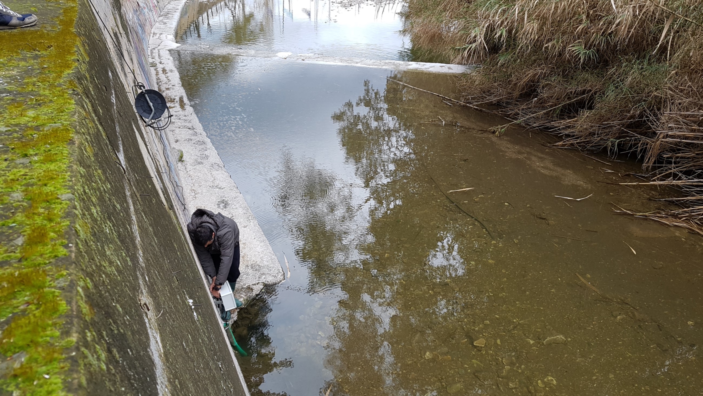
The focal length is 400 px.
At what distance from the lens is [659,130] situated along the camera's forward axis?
5531 millimetres

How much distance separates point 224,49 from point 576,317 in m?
10.1

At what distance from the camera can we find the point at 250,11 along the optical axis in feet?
52.3

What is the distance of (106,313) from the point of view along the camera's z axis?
102 centimetres

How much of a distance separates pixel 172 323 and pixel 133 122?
1.74m

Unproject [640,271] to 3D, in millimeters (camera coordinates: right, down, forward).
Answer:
(3189, 815, 4402)

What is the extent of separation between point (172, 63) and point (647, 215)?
9387 millimetres

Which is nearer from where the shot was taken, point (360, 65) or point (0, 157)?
point (0, 157)

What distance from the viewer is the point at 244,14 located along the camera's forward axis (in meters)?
15.4

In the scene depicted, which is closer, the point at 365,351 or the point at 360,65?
the point at 365,351

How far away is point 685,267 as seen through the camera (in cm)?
448

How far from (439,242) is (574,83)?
14.3 feet

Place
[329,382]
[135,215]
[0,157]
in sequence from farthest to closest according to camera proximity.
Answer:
[329,382] > [135,215] > [0,157]

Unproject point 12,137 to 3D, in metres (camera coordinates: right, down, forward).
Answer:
(-1.25, -0.22, 1.47)

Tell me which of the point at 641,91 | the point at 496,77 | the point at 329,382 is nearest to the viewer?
the point at 329,382

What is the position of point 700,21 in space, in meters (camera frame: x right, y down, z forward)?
(4.72, -2.39, 5.39)

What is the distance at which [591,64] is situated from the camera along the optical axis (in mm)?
6871

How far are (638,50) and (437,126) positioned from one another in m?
3.35

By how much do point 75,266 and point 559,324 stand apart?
3955 mm

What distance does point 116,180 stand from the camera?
62.7 inches

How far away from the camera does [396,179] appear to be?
229 inches

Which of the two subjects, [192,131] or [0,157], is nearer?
[0,157]

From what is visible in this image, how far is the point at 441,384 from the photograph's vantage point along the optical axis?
3.19 meters
